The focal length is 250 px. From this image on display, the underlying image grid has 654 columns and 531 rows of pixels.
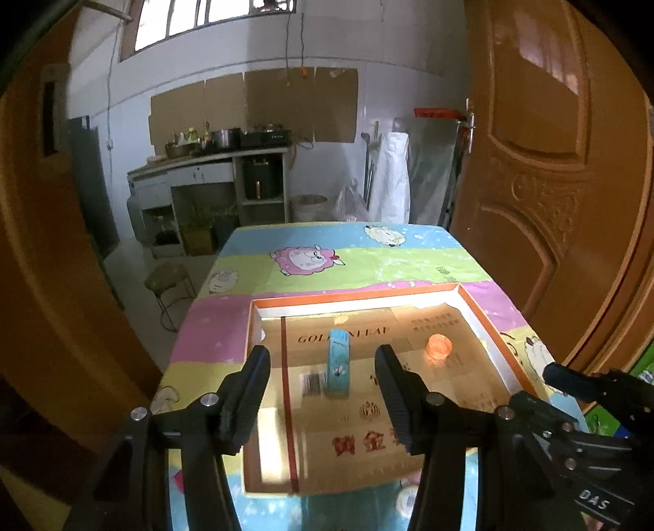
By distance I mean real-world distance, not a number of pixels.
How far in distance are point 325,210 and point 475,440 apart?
1773 millimetres

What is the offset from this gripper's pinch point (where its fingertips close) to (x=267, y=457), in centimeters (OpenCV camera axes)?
(-5.0, 11.8, 5.0)

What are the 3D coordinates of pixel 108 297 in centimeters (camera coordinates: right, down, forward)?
(-20.4, 1.1, 17.1)

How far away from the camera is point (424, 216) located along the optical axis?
146.4 cm

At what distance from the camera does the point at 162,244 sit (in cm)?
172.0

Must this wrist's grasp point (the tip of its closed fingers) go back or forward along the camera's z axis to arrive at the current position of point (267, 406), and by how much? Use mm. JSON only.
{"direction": "forward", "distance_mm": 90}

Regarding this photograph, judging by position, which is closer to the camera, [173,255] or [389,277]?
[389,277]

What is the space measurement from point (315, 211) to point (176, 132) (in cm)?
144.5

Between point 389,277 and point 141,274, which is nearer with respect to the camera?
point 389,277

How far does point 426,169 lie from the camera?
1.398 m

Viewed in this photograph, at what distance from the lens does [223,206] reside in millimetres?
1708

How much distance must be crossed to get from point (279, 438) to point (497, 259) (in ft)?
2.841

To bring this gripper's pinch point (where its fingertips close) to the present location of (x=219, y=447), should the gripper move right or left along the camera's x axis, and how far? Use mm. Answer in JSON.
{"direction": "left", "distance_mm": 33}

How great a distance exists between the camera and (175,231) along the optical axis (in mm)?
1694

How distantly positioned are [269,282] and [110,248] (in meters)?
2.694

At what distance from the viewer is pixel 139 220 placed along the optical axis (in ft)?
5.246

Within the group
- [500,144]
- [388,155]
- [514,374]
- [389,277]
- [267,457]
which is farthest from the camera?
[388,155]

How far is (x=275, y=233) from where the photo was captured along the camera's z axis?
0.548m

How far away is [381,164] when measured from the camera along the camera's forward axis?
50.96 inches

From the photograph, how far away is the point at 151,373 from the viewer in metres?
0.227

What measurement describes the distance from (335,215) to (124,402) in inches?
51.01

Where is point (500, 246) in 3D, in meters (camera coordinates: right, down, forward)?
(0.607, -0.136, 0.705)

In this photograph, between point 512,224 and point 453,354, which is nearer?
point 453,354

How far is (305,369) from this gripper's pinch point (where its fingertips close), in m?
0.139

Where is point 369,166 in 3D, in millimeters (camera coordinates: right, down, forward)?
(357, -945, 1807)

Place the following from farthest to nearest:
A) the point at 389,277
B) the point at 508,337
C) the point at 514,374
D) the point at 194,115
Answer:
the point at 194,115 > the point at 389,277 > the point at 508,337 > the point at 514,374

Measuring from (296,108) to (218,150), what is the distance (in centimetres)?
73.8
